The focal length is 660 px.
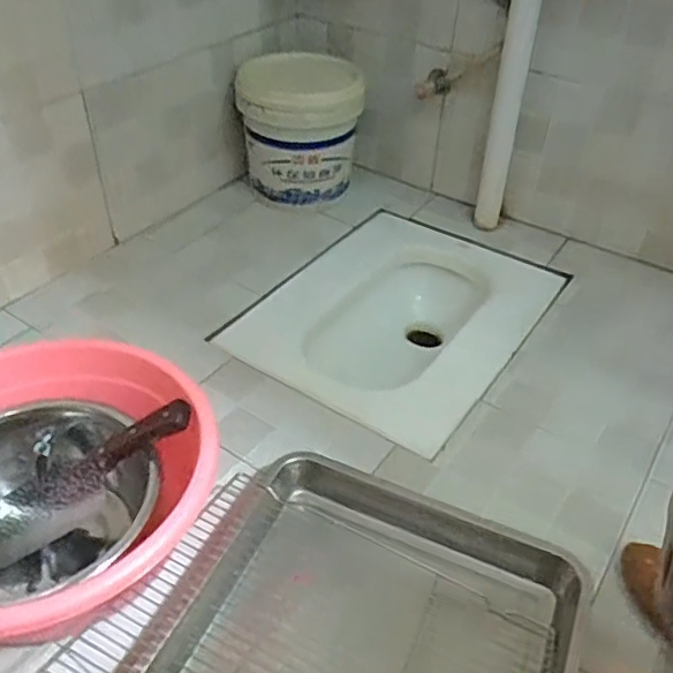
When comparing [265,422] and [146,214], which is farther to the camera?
[146,214]

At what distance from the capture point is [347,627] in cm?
73.2

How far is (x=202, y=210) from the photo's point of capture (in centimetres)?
135.4

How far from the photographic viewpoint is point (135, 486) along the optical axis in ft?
2.602

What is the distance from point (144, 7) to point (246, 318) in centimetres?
62.3

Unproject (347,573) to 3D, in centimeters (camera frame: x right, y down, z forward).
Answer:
(1.2, 26.9, 75.4)

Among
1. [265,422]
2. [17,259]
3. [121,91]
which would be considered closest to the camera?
[265,422]

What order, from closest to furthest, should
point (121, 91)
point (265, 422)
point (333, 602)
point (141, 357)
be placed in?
point (333, 602) → point (141, 357) → point (265, 422) → point (121, 91)

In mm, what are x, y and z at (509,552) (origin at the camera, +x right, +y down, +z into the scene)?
(199, 248, 761)

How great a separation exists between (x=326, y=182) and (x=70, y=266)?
51.9cm

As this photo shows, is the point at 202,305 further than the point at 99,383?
Yes

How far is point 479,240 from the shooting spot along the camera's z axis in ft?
4.354

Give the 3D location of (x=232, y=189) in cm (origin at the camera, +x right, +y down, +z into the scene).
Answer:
(-21.5, -30.3, 136.8)

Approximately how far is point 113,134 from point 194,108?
163 mm

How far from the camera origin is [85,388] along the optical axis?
0.817 meters

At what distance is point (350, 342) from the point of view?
4.092 ft

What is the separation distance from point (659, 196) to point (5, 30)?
115.3 centimetres

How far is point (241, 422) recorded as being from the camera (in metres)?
0.943

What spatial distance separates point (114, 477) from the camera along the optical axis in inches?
31.79

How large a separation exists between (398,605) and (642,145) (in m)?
0.918

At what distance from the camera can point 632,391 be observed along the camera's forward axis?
1.065 meters

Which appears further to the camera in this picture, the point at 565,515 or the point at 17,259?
the point at 17,259

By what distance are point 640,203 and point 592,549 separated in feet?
2.508
